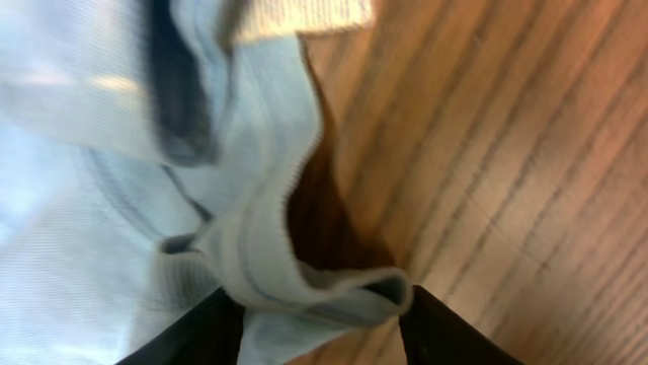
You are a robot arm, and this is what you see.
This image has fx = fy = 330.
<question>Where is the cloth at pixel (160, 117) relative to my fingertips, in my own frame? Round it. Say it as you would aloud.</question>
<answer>Left by four centimetres; up by five centimetres; forward by one centimetre</answer>
